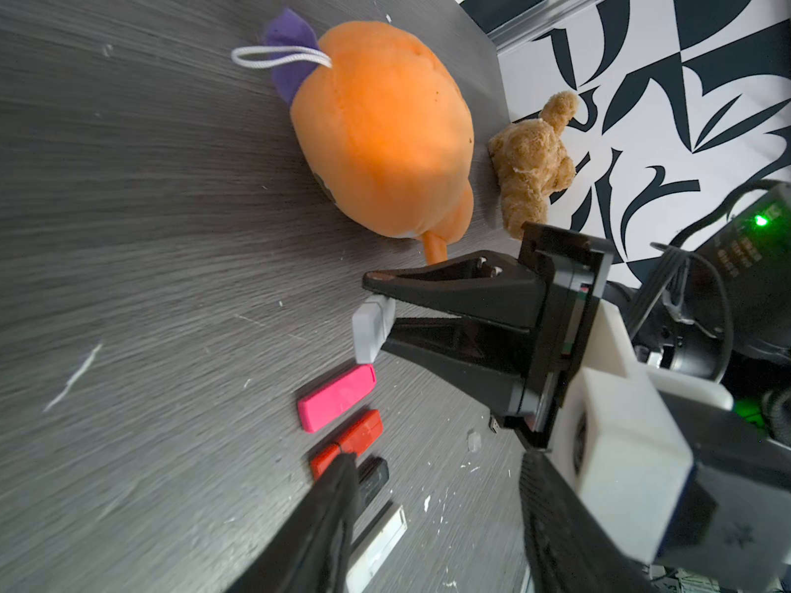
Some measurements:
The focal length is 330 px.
### left/right + up/down from the gripper's centerline to the orange plush located at column 380, row 114
left by 26mm; up by 85mm

### Along the approach direction, how far must the gripper still advance to reach the orange plush located at column 380, row 114?
~118mm

